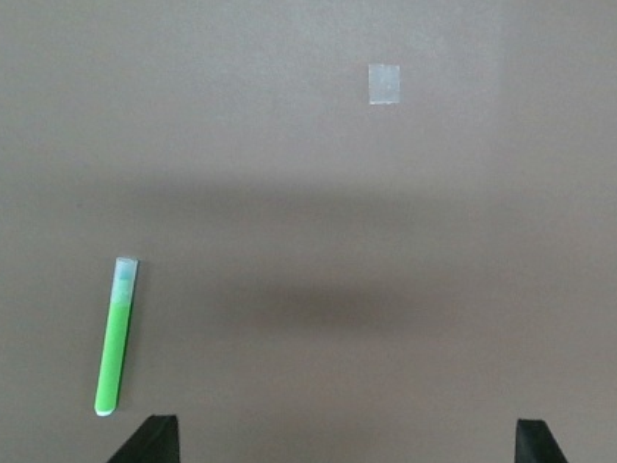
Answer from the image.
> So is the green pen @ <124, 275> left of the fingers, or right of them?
left
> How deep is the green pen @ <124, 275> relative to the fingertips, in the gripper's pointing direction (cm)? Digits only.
28.9
